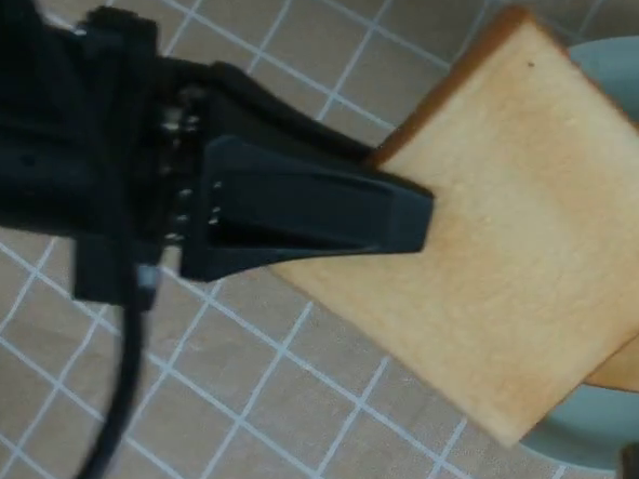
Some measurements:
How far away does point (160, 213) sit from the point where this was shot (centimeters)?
28.2
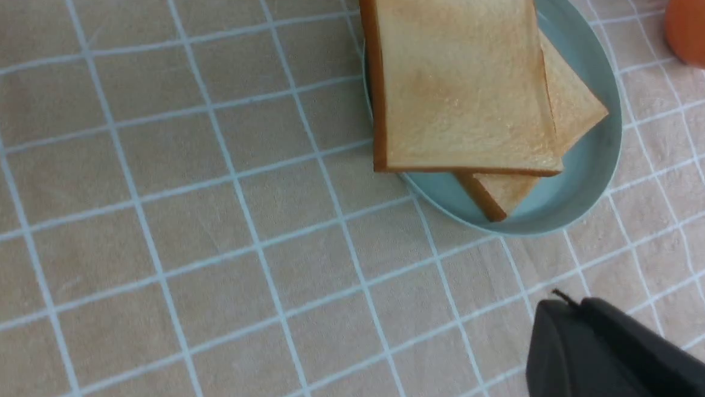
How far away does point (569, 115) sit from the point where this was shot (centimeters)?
33.4
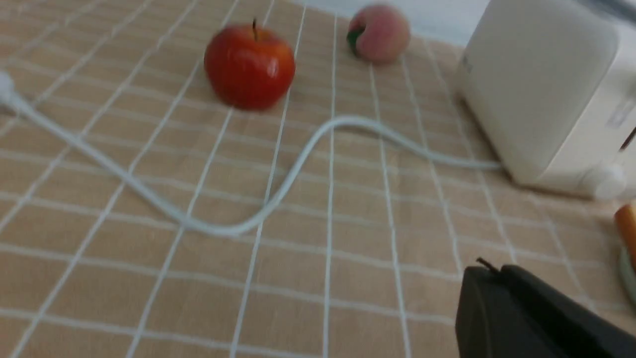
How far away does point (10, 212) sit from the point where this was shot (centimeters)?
25.3
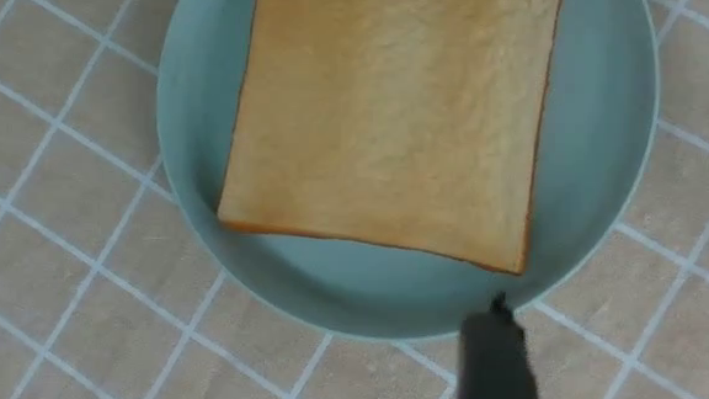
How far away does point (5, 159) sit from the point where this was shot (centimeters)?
46.2
